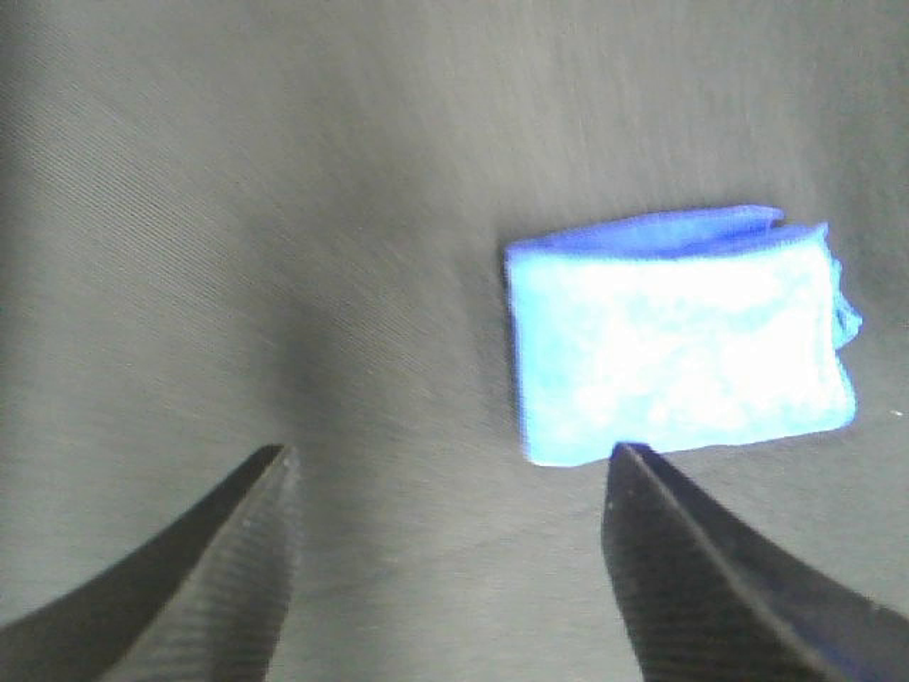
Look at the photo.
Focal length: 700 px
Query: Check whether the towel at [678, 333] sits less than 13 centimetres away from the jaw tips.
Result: Nope
